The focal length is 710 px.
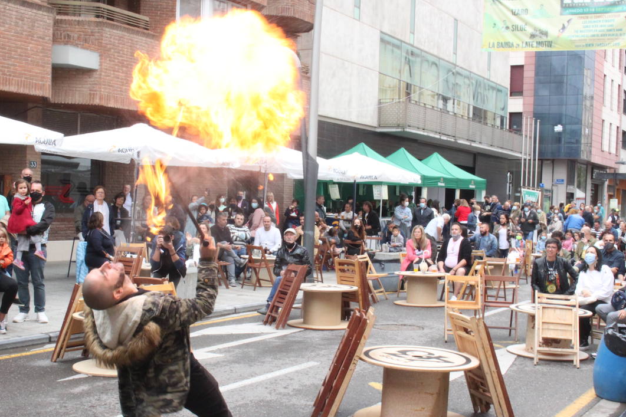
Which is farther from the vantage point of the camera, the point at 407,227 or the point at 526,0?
the point at 407,227

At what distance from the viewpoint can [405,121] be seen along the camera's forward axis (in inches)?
1092

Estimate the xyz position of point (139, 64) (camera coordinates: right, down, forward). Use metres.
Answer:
(-4.05, -3.36, 16.59)

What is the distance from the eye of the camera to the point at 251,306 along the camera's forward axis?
1172 cm

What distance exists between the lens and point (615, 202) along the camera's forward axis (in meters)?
39.9

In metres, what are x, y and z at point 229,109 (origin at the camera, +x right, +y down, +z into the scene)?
(-1.48, -1.76, 12.65)

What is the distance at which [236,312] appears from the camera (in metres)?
11.4

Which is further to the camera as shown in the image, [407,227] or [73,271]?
[407,227]

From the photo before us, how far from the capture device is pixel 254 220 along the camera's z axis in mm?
16301

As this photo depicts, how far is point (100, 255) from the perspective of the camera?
32.5 feet

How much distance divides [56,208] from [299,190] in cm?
972

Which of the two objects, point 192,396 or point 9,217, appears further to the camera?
point 9,217

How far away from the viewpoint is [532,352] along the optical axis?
8806 mm

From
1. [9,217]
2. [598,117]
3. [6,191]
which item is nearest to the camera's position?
[9,217]

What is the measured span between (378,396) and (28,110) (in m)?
11.9

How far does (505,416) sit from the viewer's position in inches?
229

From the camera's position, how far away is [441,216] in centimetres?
1805

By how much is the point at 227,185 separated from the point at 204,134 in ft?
13.9

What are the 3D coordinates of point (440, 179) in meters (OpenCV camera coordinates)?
(4.11, -0.93, 23.32)

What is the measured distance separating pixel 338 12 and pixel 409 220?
836cm

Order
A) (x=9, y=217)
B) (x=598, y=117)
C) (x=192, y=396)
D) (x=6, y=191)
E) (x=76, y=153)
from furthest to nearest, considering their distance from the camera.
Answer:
(x=598, y=117)
(x=6, y=191)
(x=76, y=153)
(x=9, y=217)
(x=192, y=396)

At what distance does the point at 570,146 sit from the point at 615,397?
4525cm

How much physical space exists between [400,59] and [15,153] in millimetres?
17924
